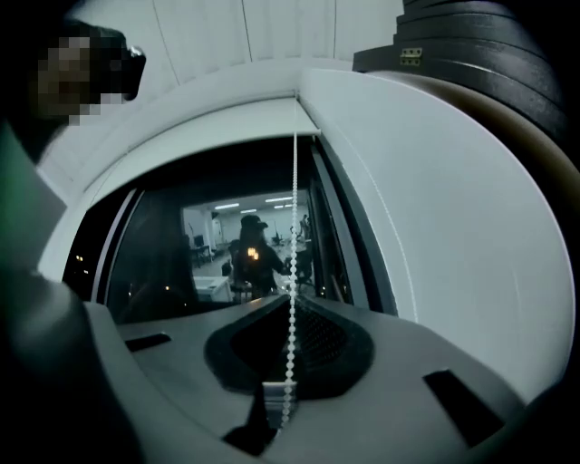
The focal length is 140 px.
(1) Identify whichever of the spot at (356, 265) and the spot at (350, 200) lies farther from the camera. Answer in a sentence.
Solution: Of the spot at (356, 265) and the spot at (350, 200), the one with the larger depth is the spot at (350, 200).
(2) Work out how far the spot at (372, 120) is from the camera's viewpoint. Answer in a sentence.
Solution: Looking through the camera, the spot at (372, 120) is about 198 mm away.
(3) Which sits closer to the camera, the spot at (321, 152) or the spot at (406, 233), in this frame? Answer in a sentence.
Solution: Between the spot at (406, 233) and the spot at (321, 152), the nearer to the camera turns out to be the spot at (406, 233).
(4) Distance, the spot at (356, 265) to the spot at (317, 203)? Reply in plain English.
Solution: Straight-line distance, the spot at (356, 265) to the spot at (317, 203): 192 mm.
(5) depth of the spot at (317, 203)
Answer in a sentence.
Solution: The photo places the spot at (317, 203) at a depth of 369 mm.
